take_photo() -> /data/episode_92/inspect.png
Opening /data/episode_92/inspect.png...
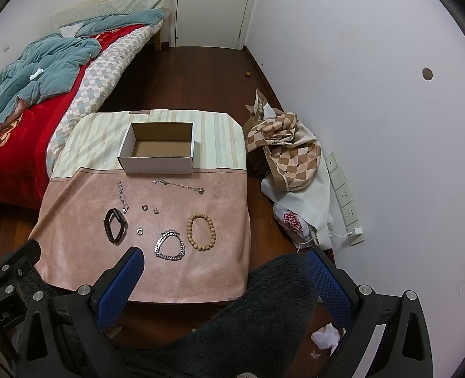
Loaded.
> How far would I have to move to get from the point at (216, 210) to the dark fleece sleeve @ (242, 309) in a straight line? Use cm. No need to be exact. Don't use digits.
twenty-three centimetres
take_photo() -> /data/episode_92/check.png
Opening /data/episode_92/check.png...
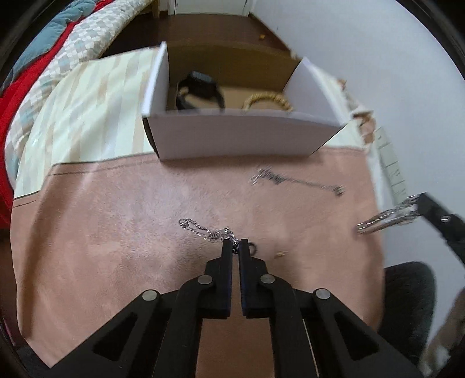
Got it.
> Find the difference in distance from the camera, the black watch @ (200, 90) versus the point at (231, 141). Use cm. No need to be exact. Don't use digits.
three centimetres
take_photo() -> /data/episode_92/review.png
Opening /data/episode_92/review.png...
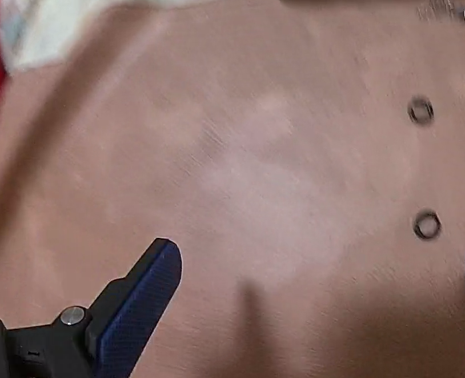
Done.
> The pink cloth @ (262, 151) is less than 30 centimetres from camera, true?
yes
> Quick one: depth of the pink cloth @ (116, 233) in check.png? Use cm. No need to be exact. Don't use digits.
fourteen centimetres
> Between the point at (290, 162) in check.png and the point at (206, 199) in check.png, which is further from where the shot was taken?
the point at (290, 162) in check.png
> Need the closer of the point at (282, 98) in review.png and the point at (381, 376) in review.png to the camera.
the point at (381, 376) in review.png
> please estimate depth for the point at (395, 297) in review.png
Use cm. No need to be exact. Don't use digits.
fourteen centimetres
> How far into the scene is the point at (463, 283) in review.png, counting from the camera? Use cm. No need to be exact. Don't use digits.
thirteen centimetres
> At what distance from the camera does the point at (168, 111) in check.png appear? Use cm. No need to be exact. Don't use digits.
eighteen centimetres
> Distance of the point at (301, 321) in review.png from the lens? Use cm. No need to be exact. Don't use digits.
sixteen centimetres
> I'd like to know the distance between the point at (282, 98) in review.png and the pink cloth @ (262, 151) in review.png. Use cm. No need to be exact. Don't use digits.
three centimetres
